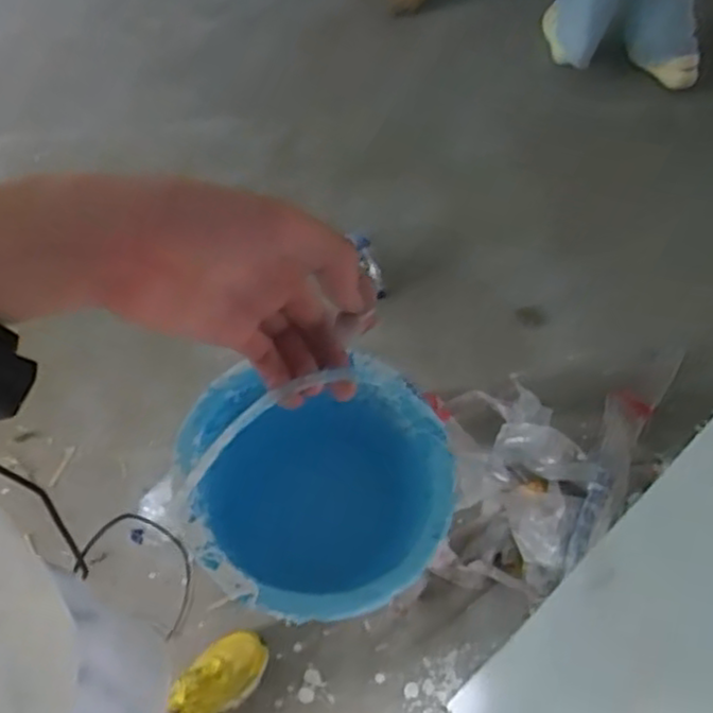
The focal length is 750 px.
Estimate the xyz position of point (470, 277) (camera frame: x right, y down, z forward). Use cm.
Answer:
(28.3, -19.6, 186.4)

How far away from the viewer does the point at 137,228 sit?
30.6 centimetres

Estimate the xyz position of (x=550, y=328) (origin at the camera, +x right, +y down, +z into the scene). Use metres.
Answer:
(0.449, -0.065, 1.740)

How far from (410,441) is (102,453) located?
3.919 ft

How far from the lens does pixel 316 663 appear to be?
4.570ft

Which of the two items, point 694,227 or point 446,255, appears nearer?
point 446,255

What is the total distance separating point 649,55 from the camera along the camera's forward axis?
2.041m

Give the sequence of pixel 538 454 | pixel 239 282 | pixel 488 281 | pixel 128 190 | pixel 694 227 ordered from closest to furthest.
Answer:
1. pixel 128 190
2. pixel 239 282
3. pixel 538 454
4. pixel 488 281
5. pixel 694 227

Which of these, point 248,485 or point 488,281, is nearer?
point 248,485

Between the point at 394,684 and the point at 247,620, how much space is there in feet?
0.979

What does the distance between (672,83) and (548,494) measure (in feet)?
4.468

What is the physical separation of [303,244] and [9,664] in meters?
0.264

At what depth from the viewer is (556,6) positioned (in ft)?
6.955

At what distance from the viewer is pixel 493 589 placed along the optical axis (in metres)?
1.385

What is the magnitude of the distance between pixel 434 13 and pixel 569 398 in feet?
4.922

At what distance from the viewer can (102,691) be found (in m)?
0.565

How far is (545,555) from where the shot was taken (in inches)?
51.79

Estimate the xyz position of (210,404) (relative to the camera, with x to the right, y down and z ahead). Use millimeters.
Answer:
(-99, 33, 509)

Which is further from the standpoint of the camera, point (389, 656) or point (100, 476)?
point (100, 476)

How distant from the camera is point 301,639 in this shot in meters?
1.427

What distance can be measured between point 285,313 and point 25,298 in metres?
0.127

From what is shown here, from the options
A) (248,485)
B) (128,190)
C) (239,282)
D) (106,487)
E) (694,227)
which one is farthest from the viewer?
(694,227)

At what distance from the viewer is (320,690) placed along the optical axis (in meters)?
1.366
